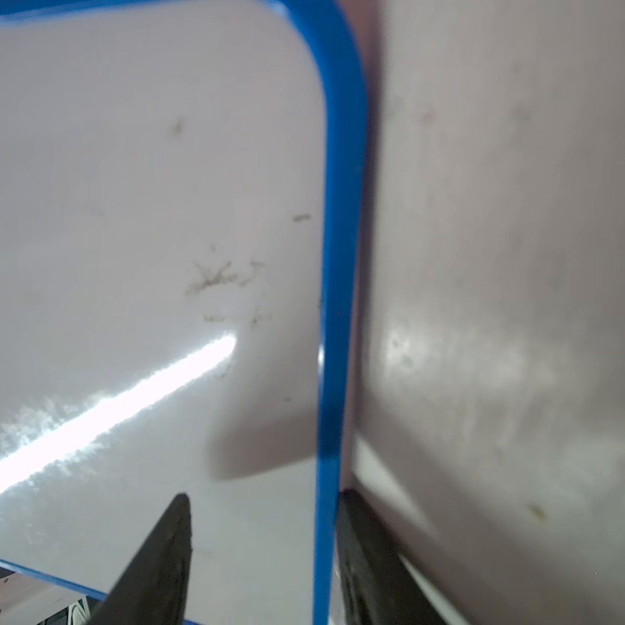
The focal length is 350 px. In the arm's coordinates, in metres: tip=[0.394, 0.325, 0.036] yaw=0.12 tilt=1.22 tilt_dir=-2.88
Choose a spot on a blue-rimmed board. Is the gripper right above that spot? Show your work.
Blue-rimmed board: at (73, 191)
Going straight down, the gripper lands at: (318, 493)
Error right in the picture ≈ -0.037 m
Error up in the picture ≈ 0.074 m
Picture right, in the arm's axes = (cos(yaw), sin(yaw)) = (cos(0.12), sin(0.12)) = (0.993, 0.120)
Picture up, in the arm's axes = (-sin(yaw), cos(yaw)) = (-0.120, 0.993)
Move = error right × picture right + error up × picture up = -0.037 × (0.993, 0.120) + 0.074 × (-0.120, 0.993) = (-0.046, 0.069) m
New position = tip + move = (0.394, 0.325) + (-0.046, 0.069) = (0.348, 0.394) m
Distance to move = √((-0.046)² + 0.069²) = 0.083 m
Lined up (within 0.02 m)? 0.083 ≥ 0.02, so no
